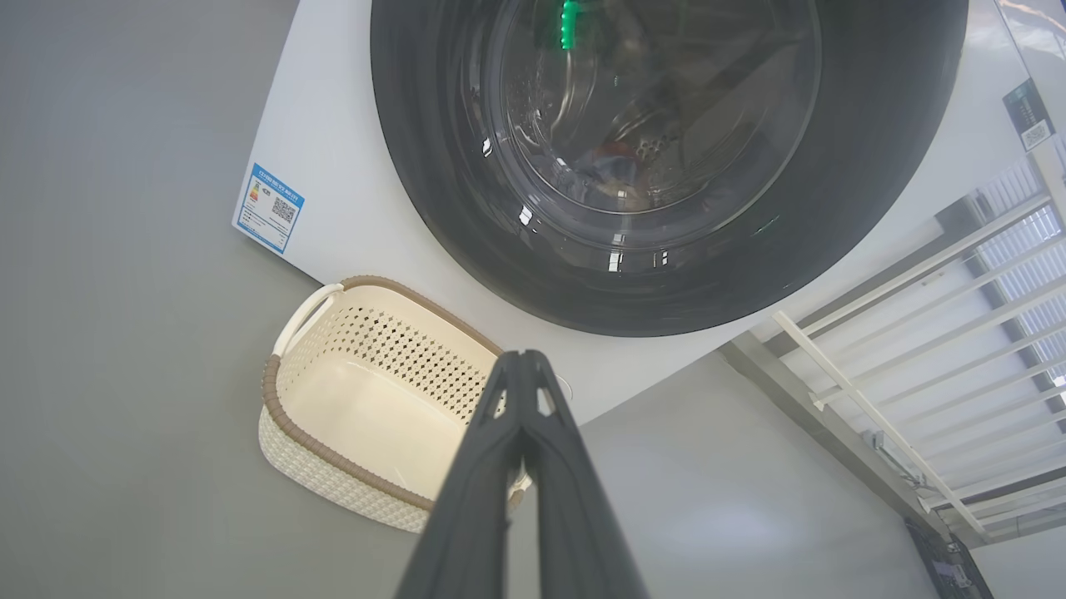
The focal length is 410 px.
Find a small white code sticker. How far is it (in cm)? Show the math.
Position in the image: (271, 205)
Opposite edges: (243, 198), (297, 220)
Span in pixels = √((297 − 243)² + (220 − 198)²) = 58 px
Physical span ≈ 7.4 cm
Depth = focal length × physical span / span in pixels = 410 × 7.4 / 58 = 52.3 cm
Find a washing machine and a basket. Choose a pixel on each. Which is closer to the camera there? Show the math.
Washing machine: pixel (605, 165), depth ≈ 44.4 cm
Basket: pixel (379, 364), depth ≈ 55.1 cm
Comparison: 44.4 < 55.1
Answer: washing machine
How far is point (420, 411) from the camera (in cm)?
56.5
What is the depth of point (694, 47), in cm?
36.1
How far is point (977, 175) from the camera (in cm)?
35.2
